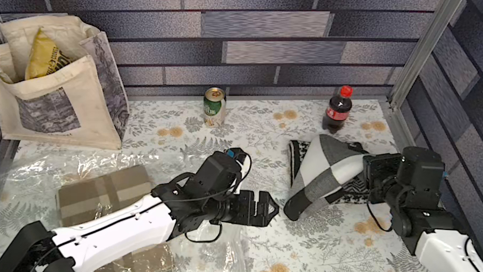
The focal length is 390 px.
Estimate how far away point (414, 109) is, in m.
1.20
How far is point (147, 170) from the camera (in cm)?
104.8
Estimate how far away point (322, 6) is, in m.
1.03
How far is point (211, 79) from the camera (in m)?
1.23
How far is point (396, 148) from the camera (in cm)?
112.3
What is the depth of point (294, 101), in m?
1.24
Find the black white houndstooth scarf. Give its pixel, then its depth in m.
(353, 195), 0.985 m
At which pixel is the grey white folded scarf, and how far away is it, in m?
(330, 165), 0.894 m
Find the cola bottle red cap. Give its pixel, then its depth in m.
(337, 115), 1.077 m
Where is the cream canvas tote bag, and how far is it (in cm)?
(85, 104), 101.1 cm
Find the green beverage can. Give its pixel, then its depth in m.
(214, 99), 1.085 m
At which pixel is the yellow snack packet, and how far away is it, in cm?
(45, 58), 99.6 cm
